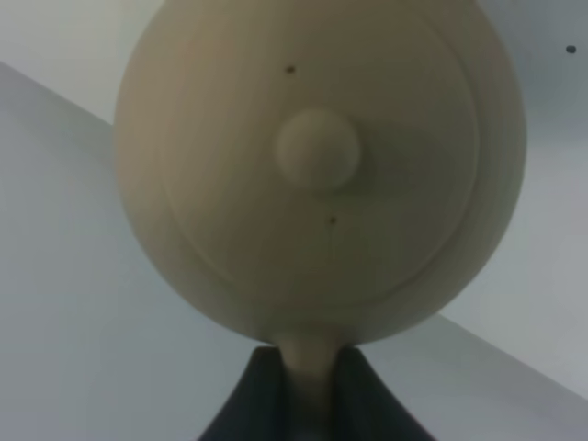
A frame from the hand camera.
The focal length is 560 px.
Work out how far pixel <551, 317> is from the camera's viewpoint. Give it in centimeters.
28.9 cm

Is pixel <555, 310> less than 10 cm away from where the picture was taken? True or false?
False

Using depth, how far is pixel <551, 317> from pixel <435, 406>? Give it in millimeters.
103 mm

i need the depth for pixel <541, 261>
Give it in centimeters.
26.5 cm

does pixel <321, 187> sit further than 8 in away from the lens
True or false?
False

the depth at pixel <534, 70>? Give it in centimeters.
19.2 cm

